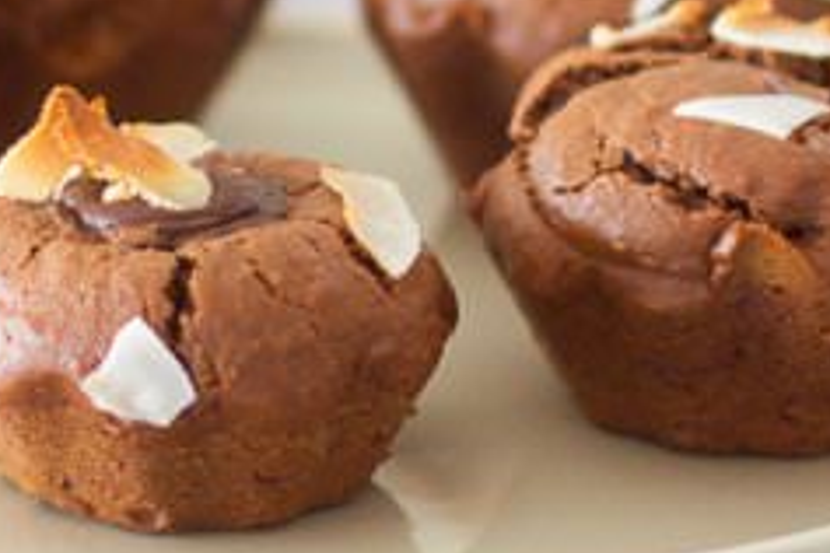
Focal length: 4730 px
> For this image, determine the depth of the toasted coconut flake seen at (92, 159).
The z-distance from the camera to the toasted coconut flake seen at (92, 159) is 20.7 in.
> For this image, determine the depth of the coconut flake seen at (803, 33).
The z-distance from the camera to the coconut flake seen at (803, 33) is 22.1 in.
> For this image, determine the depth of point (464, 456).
The z-distance from the camera to point (464, 456) is 21.4 in.
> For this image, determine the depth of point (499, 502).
The z-distance from the camera to point (499, 502) is 20.9 in.
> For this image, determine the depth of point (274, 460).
The z-distance from the camera to point (274, 460) is 20.4 in.
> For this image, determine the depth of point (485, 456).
The z-distance from the camera to point (485, 456) is 21.4 in.
